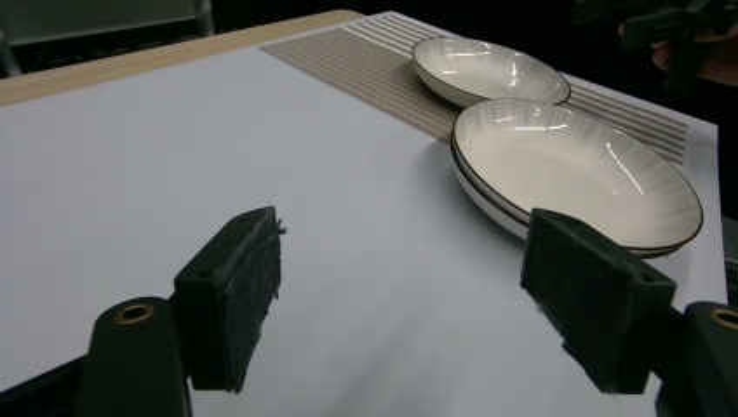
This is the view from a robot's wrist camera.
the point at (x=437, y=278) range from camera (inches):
9.2
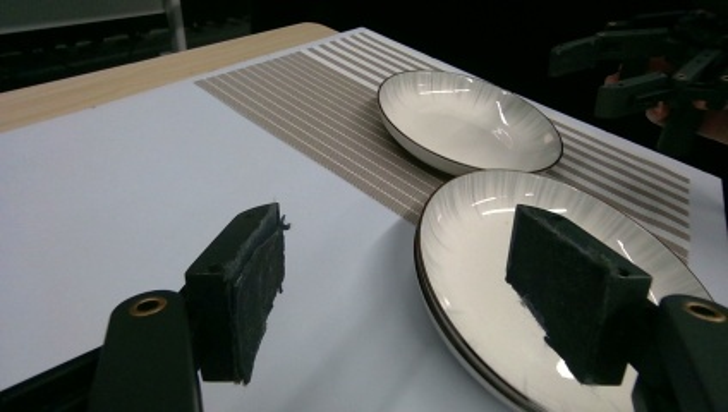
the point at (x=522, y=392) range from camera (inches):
6.4
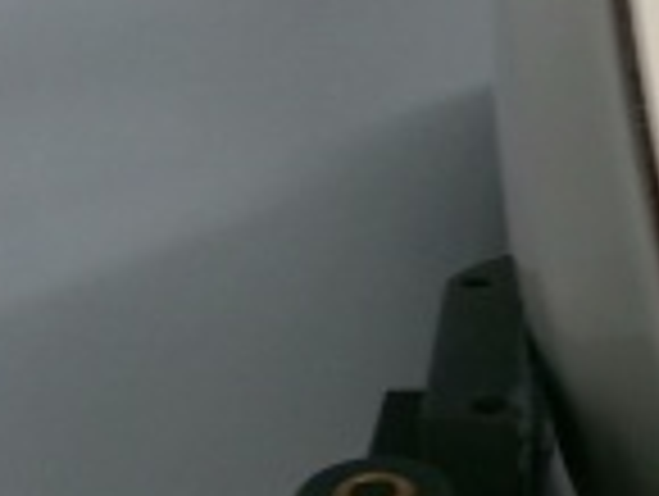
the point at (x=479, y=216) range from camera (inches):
7.1
